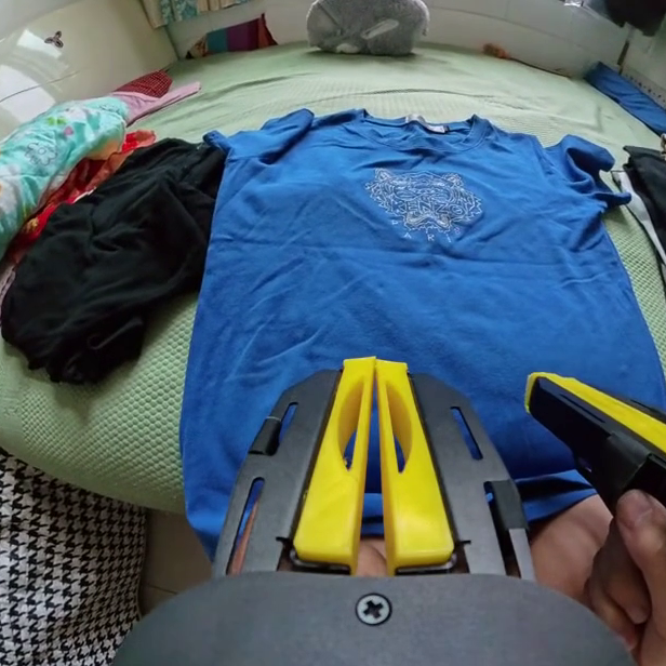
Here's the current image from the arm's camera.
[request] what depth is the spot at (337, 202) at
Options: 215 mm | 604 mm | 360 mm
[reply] 360 mm
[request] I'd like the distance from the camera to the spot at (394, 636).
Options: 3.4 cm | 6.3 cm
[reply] 3.4 cm
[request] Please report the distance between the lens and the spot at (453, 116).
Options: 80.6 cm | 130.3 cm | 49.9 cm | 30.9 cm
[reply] 49.9 cm
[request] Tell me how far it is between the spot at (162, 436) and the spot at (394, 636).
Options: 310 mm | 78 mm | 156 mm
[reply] 310 mm
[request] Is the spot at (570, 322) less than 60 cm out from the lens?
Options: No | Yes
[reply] Yes
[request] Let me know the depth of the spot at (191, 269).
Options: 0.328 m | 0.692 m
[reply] 0.328 m
